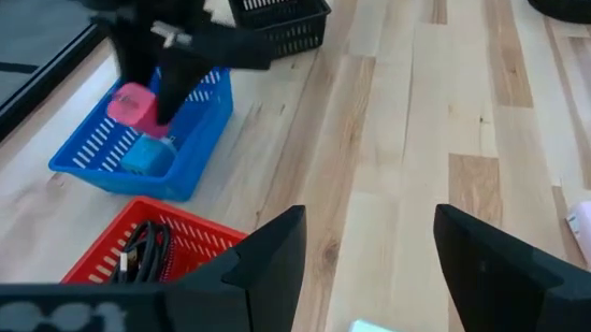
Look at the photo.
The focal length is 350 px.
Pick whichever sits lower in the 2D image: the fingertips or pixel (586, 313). pixel (586, 313)
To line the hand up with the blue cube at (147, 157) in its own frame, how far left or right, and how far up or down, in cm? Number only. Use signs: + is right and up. [-19.1, -5.1]
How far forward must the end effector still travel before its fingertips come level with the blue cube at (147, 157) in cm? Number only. 20.5
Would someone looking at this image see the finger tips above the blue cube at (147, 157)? no
